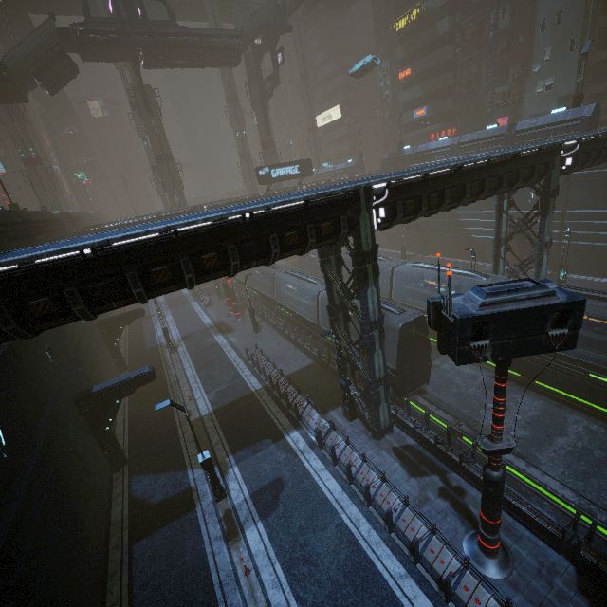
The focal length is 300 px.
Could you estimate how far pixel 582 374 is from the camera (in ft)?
49.0

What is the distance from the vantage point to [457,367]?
20.9 meters

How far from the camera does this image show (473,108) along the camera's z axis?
4284 cm

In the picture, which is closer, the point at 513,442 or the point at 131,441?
the point at 513,442

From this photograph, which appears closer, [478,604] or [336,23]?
[478,604]

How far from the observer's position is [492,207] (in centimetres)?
3303

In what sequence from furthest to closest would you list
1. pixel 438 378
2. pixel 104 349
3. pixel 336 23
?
pixel 336 23
pixel 104 349
pixel 438 378

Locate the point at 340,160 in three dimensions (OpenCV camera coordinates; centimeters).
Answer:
(837, -3272, 6956)

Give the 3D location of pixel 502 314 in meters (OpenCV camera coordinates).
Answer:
(4.18, 0.23, 6.39)

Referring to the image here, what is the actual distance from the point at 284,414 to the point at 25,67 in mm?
40784

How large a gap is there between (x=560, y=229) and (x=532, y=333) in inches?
1185

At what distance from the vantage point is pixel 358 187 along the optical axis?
918 cm

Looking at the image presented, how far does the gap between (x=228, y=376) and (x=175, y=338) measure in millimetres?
11363

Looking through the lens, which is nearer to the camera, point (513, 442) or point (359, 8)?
point (513, 442)

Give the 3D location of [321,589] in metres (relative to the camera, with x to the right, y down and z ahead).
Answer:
(0.62, 9.52, 10.10)

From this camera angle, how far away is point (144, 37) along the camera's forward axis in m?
32.9

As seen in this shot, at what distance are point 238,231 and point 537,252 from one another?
61.8 ft

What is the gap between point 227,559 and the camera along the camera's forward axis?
11.5 m

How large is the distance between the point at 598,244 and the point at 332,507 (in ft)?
102

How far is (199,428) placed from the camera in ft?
60.0

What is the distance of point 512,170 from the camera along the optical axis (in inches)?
591

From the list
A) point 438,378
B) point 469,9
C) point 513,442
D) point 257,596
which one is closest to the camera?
point 513,442

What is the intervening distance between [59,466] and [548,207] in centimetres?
2654
